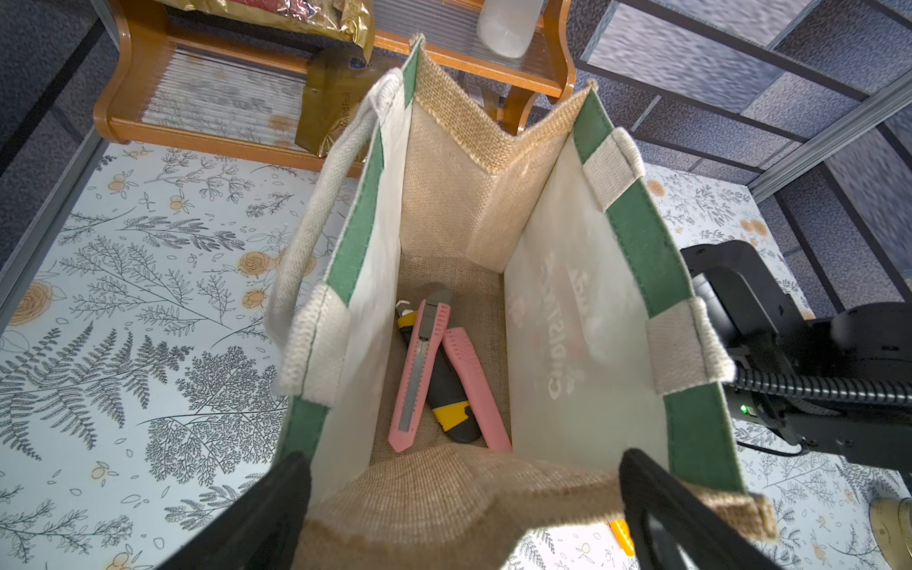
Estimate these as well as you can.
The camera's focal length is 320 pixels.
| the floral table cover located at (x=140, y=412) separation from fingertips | 324 millimeters |
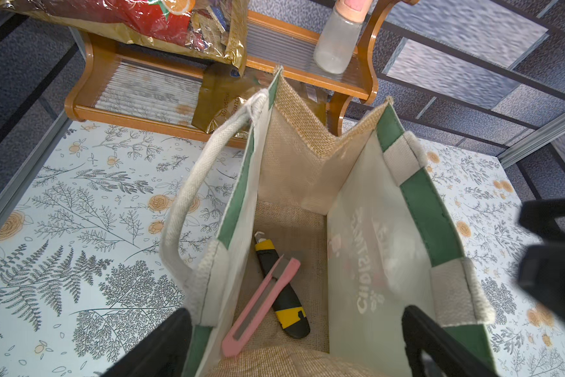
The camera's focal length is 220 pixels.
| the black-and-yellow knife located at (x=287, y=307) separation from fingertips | 231 millimeters |
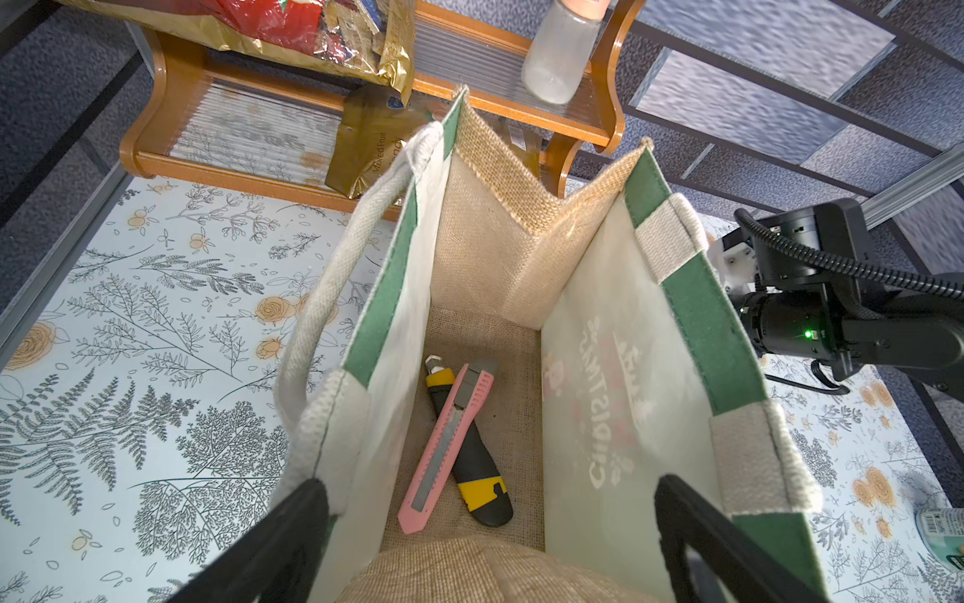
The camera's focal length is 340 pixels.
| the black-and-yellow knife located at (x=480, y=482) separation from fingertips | 223 millimeters |
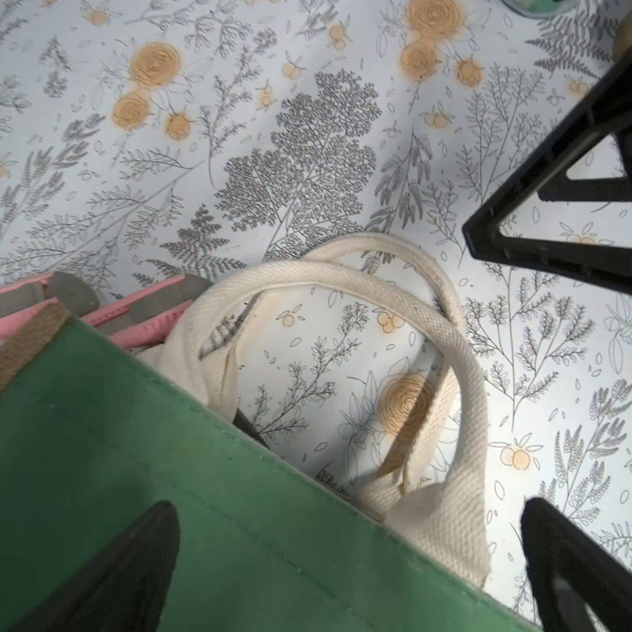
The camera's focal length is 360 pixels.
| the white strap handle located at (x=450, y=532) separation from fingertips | 62 millimeters |
